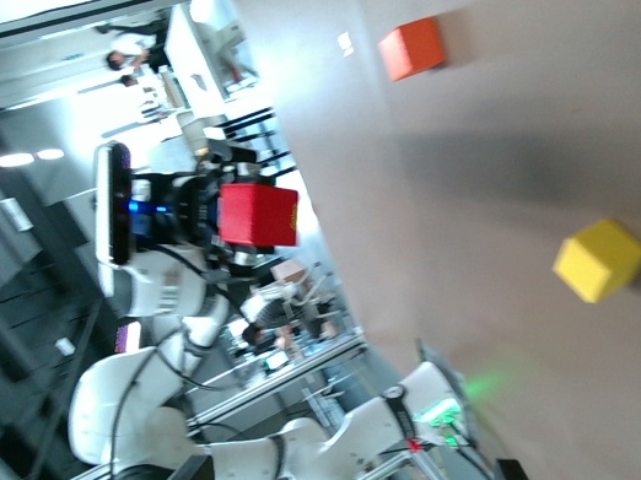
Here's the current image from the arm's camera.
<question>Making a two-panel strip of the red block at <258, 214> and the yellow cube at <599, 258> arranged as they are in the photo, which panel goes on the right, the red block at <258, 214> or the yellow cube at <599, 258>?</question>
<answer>the yellow cube</answer>
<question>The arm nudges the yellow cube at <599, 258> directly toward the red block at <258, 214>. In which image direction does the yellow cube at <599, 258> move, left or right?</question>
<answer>left</answer>
